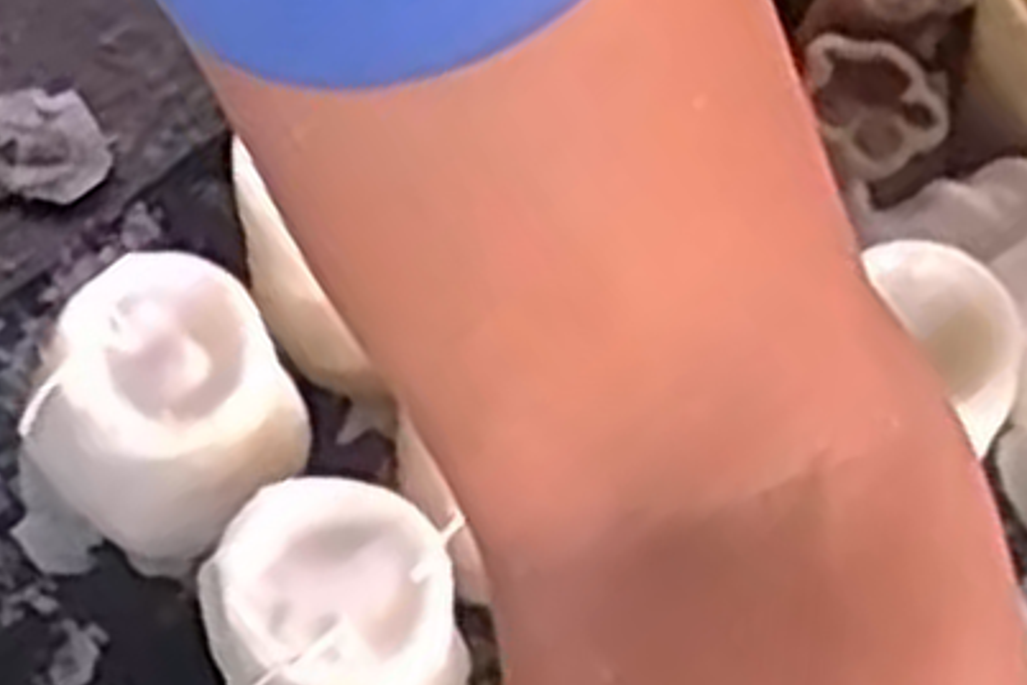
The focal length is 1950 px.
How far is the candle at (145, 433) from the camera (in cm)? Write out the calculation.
Endpoints: (163, 251), (163, 577)
Real span ≈ 10.0 cm
Span in pixels = 577 - 251 = 326 px
Depth = focal length × real span / span in pixels = 1950 × 10.0 / 326 = 59.8 cm
